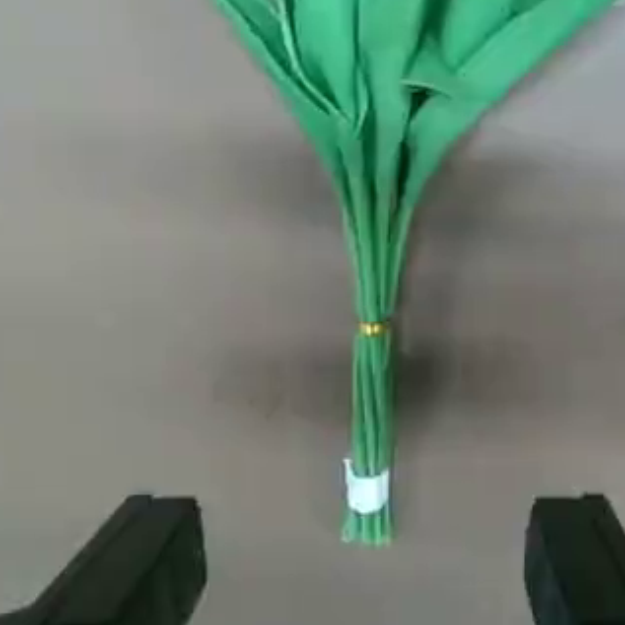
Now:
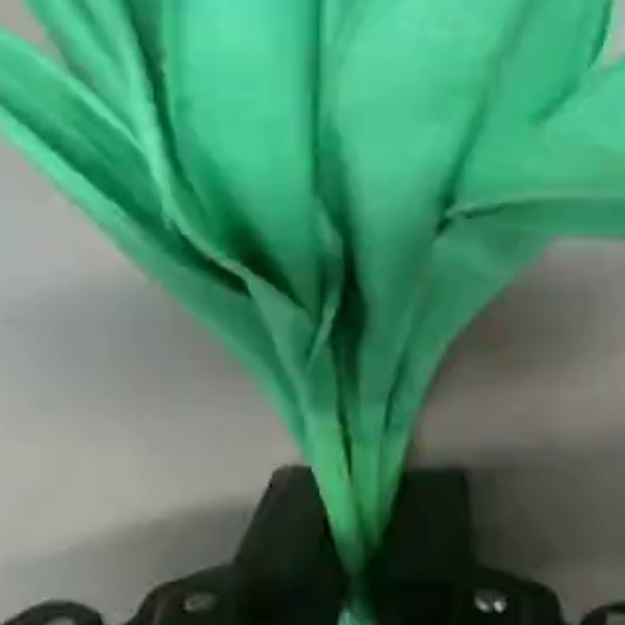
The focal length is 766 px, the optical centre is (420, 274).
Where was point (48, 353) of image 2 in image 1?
[244, 104]
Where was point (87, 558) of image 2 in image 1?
[231, 221]
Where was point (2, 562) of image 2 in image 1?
[184, 208]
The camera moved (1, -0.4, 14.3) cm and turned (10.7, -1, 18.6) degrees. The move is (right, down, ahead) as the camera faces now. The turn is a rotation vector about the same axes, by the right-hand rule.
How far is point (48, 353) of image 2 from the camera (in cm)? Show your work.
In image 1: (244, 104)
Lens distortion: small
Without the rotation = (244, 104) rotated by (-10.7, 1, -18.6) degrees = (239, 309)
Disparity in x = 239 − 48 = 191 px
Pixels from centre = 239 − 420 = -181 px
Depth = (focal length × move right − pixels from centre × move ahead) ÷ disparity = (766 × 1 − (-181) × 14.3) ÷ 191 = (766 − (-2588.3)) ÷ 191 = 3354.3 ÷ 191 = 17.6 cm
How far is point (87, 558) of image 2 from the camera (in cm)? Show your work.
In image 1: (231, 221)
Lens distortion: small
Without the rotation = (231, 221) rotated by (-10.7, 1, -18.6) degrees = (259, 424)
Disparity in x = 259 − 87 = 172 px
Pixels from centre = 259 − 420 = -161 px
Depth = (focal length × move right − pixels from centre × move ahead) ÷ disparity = (766 × 1 − (-161) × 14.3) ÷ 172 = (766 − (-2302.3)) ÷ 172 = 3068.3 ÷ 172 = 17.8 cm
